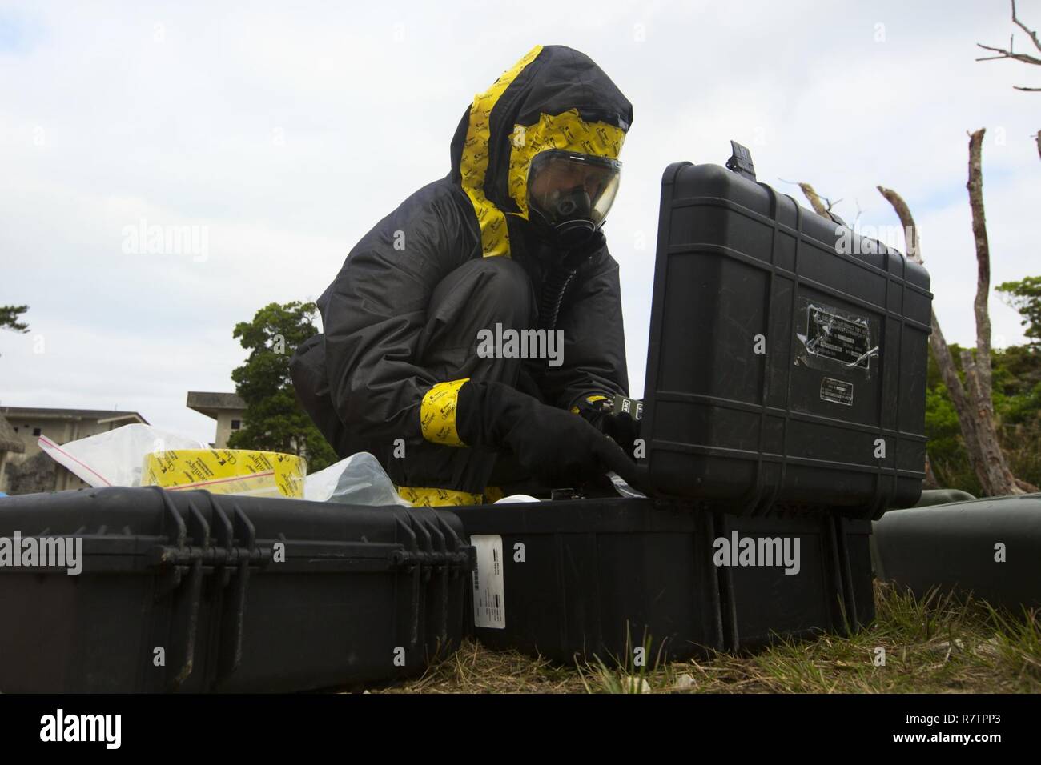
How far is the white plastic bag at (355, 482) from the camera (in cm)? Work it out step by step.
Endpoints: (303, 496), (408, 503)
Actual span ≈ 28.9 cm
Span in pixels = √((408 - 303)² + (503 - 496)²) = 105 px
Focal length ≈ 840 px
Depth = focal length × actual span / span in pixels = 840 × 28.9 / 105 = 231.2 cm
